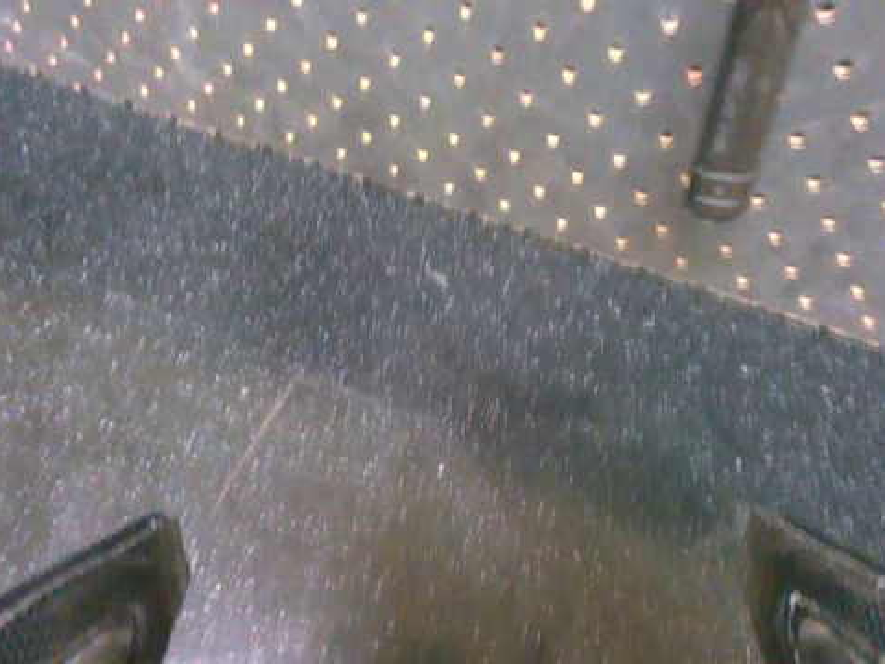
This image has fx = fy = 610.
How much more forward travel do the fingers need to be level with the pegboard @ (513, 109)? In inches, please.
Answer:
6.5 inches
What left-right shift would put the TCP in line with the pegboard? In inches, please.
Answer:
right 0.6 inches
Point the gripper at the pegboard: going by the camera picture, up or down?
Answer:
up
